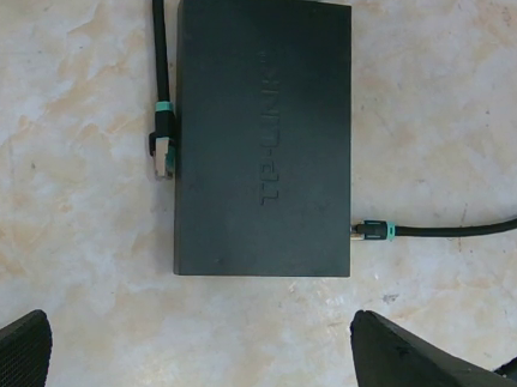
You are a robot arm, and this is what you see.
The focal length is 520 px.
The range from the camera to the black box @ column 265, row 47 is 11.4 in.
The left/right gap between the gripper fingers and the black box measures 1.4 in right.
